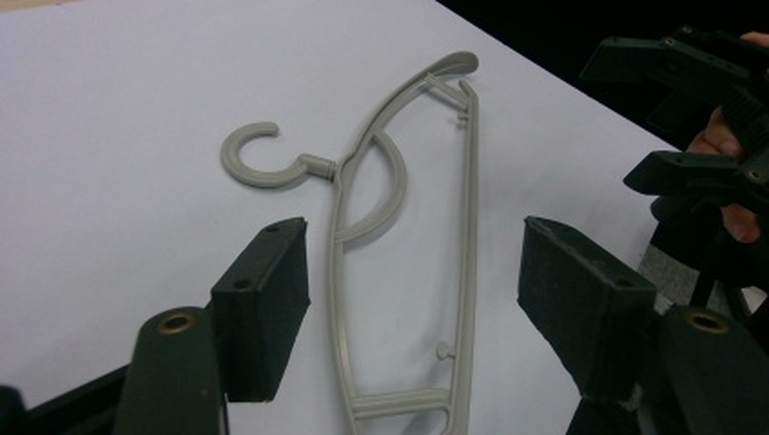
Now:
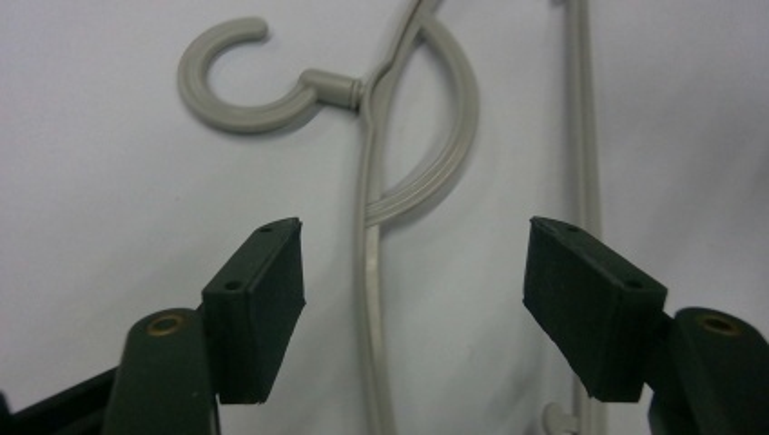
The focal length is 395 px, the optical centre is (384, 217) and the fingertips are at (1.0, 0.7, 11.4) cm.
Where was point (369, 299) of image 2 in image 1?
[336, 290]
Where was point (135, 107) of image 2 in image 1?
[191, 166]
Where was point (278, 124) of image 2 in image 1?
[282, 183]
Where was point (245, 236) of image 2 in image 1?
[252, 237]
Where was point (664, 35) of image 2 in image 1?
[527, 150]
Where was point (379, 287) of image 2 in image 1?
[342, 283]
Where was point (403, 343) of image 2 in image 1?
[355, 316]
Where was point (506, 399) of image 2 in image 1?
[418, 350]
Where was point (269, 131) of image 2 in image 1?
[276, 187]
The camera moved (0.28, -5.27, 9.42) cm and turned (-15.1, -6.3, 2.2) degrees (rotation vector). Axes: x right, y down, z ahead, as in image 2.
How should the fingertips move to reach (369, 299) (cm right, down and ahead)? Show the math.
Match in image 1: (336, 290)
Lens distortion: small
With the camera's turn undone = (336, 290) rotated by (15.1, 6.3, -2.2) degrees = (381, 186)
Parallax in y = 186 - 299 = -113 px
Pixels from centre = 186 - 217 = -31 px
Depth = (focal length * move down - pixels from centre * move ahead) / parallax = (395 * (-5.27) - (-31) * 9.42) / (-113) = (-2081.65 - (-292.02)) / (-113) = -1789.63 / (-113) = 15.8 cm
Right of the camera = (x - centre x) * depth / focal length = (369 - 384) * 15.8 / 395 = -0.6 cm
Down from the camera = (y - centre y) * depth / focal length = (299 - 217) * 15.8 / 395 = 3.3 cm
Offset = (right, down, depth) - fingertips = (-0.6, 3.3, 15.8) - (1.0, 0.7, 11.4) = (-1.6, 2.6, 4.4) cm
Would closing now pinch that exact spot? no
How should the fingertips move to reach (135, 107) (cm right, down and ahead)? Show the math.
Match in image 1: (191, 166)
Lens distortion: small
With the camera's turn undone = (191, 166) rotated by (15.1, 6.3, -2.2) degrees = (228, 66)
Parallax in x = 228 - 135 = 93 px
Pixels from centre = 228 - 384 = -156 px
Depth = (focal length * move right - pixels from centre * move ahead) / parallax = (395 * 0.28 - (-156) * 9.42) / 93 = (110.6 - (-1469.52)) / 93 = 1580.12 / 93 = 17.0 cm
Right of the camera ≈ -10.9 cm
Down from the camera ≈ -4.8 cm
Offset = (right, down, depth) - fingertips = (-10.9, -4.8, 17.0) - (1.0, 0.7, 11.4) = (-11.9, -5.5, 5.6) cm
Would closing now pinch that exact spot? no
